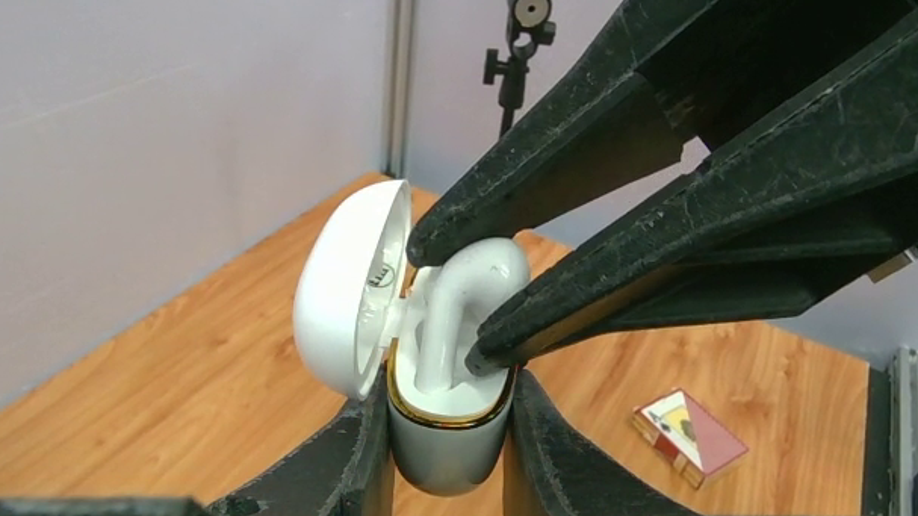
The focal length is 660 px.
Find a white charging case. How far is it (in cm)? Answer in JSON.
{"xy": [356, 312], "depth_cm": 10.2}
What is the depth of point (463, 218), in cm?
10.8
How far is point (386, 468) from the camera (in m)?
0.116
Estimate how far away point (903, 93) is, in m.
0.080
